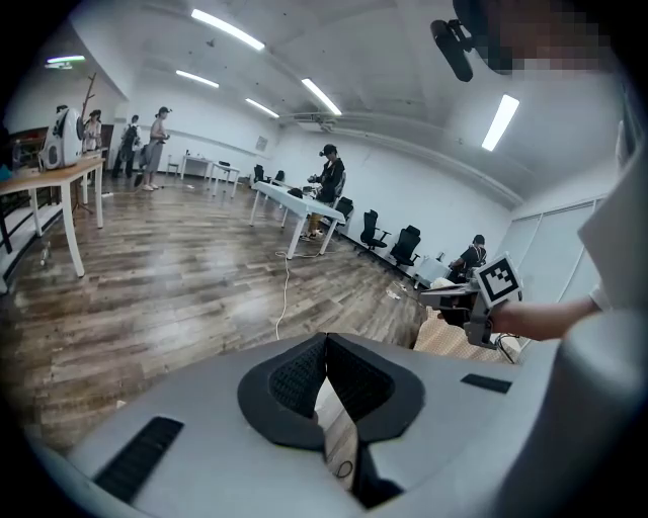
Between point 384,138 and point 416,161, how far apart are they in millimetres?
1023

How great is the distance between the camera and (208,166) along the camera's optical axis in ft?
15.532

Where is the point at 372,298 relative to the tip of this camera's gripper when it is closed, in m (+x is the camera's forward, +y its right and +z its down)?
(1.874, 0.628, 0.511)

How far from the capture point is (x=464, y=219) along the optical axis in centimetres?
273.0

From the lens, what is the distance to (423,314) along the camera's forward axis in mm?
2175

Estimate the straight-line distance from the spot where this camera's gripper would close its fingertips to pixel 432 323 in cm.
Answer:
129.0

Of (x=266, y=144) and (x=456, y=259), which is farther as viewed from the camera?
(x=266, y=144)

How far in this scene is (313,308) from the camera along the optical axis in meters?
1.394

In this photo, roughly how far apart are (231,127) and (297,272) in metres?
6.945

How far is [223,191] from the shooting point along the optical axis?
4.110 m

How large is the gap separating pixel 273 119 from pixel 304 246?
700.4cm

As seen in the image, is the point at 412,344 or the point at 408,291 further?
the point at 408,291

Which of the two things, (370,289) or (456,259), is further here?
(456,259)

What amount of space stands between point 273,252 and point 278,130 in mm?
7321

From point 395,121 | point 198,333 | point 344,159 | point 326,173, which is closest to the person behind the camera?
point 198,333

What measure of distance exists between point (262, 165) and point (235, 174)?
1442 mm

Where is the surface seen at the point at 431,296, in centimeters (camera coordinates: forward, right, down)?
(26.4, 21.3, 7.9)

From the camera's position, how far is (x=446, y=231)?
2995mm

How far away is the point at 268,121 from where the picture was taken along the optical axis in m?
5.313

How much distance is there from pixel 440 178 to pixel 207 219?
16.294 feet

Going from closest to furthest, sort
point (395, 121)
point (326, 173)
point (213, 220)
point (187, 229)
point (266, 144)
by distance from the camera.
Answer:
1. point (187, 229)
2. point (213, 220)
3. point (326, 173)
4. point (395, 121)
5. point (266, 144)

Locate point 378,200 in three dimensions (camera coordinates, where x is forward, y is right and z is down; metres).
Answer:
(3.884, 1.439, -1.551)

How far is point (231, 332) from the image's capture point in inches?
32.98

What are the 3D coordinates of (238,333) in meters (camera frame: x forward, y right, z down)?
(0.859, -0.568, 0.497)

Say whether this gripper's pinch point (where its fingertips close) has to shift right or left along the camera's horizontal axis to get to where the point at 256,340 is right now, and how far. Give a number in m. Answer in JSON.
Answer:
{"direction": "left", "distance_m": 0.456}

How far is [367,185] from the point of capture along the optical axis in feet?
13.209

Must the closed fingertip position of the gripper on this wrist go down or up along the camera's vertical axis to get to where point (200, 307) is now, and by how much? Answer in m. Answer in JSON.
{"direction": "down", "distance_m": 0.296}
